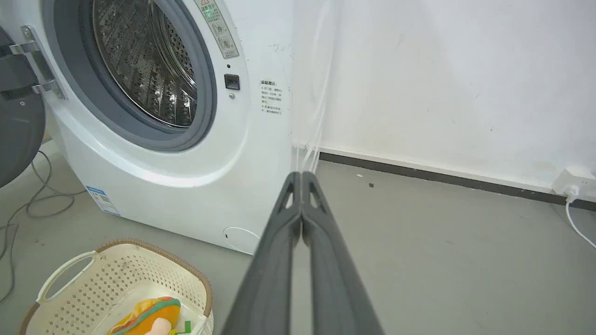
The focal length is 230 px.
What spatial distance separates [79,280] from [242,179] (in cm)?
39.6

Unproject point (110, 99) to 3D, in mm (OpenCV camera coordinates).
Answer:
(-409, -146, 491)

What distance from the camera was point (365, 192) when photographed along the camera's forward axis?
0.843m

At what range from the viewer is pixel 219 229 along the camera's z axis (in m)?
0.567

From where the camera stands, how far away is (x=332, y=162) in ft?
3.196

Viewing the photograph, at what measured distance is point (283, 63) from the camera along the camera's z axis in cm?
28.7

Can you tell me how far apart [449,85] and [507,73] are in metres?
0.154

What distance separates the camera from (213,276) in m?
0.583

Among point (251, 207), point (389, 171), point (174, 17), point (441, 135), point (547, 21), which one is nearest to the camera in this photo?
point (174, 17)

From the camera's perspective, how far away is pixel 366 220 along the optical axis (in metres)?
0.745

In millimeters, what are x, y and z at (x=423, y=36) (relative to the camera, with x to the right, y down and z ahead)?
(364, -371, 648)

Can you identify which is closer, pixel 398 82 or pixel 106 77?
pixel 106 77

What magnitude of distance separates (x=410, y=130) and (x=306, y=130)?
50.8 cm

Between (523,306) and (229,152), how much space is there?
0.803 meters

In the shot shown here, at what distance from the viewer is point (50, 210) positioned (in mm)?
727

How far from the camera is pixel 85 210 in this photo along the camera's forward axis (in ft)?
2.407

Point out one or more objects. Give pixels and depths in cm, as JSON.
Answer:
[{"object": "orange-headed plush toy", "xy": [145, 316], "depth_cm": 42.7}, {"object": "cream basket", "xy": [121, 274], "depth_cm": 52.0}]

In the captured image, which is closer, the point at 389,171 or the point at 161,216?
the point at 161,216
